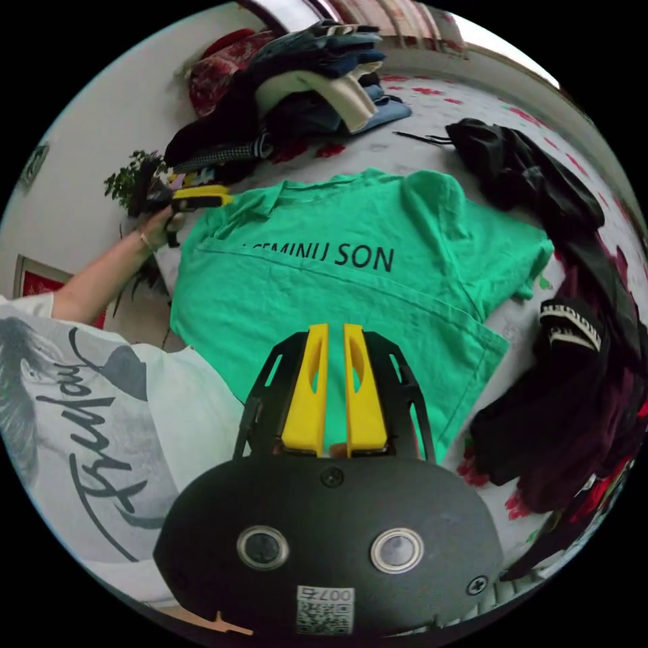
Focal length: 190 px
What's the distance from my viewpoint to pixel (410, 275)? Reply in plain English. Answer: About 313 millimetres.
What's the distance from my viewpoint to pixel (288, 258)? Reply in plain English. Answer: About 396 millimetres.
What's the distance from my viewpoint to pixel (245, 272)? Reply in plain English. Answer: About 428 millimetres.
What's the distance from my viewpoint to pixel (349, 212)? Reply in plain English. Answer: About 376 millimetres.
